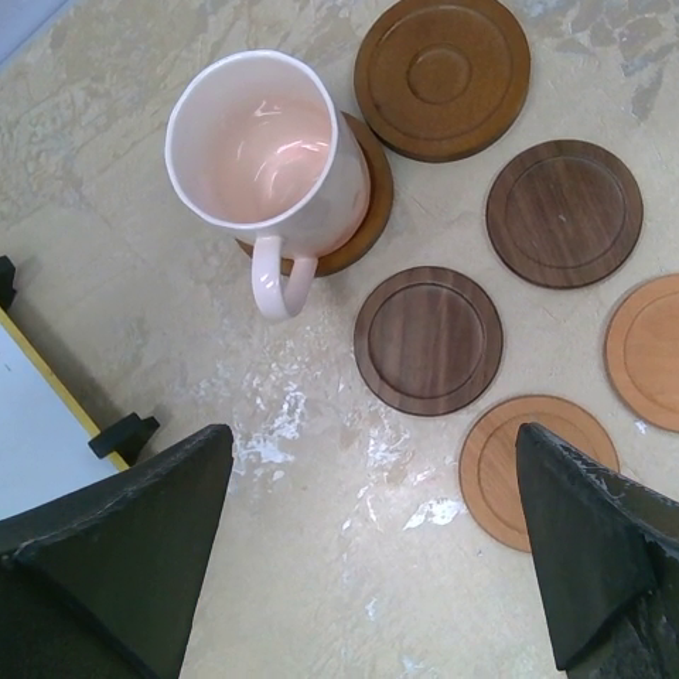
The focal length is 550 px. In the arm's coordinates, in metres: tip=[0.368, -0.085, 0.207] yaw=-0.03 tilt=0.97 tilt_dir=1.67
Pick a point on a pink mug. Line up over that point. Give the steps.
Pink mug: pixel (258, 139)
Spot straight below the gripper: (444, 424)
Gap right in the image ≈ -0.101 m
Gap up in the image ≈ 0.166 m
Image right, in the arm's axes = (cos(yaw), sin(yaw)) = (cos(-0.03), sin(-0.03)) = (1.000, -0.030)
Image up, in the arm's axes = (-sin(yaw), cos(yaw)) = (0.030, 1.000)
Move = gap right × image right + gap up × image up = -0.101 × (1.000, -0.030) + 0.166 × (0.030, 1.000) = (-0.096, 0.169) m
Target = tip + move = (0.368, -0.085) + (-0.096, 0.169) = (0.272, 0.084) m
Distance to move = √((-0.096)² + 0.169²) = 0.194 m
Already lined up (within 0.02 m)? 0.194 ≥ 0.02, so no
